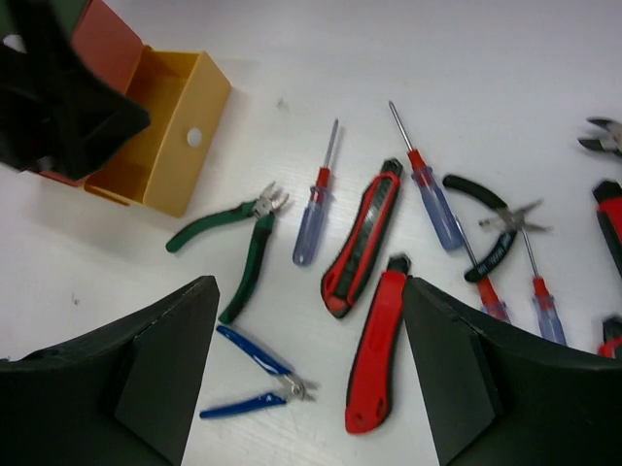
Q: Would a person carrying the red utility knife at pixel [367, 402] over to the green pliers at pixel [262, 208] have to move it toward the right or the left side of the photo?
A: left
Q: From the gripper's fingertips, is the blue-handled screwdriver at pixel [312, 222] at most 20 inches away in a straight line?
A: Yes
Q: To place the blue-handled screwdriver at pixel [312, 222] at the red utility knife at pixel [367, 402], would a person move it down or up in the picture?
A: down
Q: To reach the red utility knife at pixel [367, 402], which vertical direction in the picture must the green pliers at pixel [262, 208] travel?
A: down
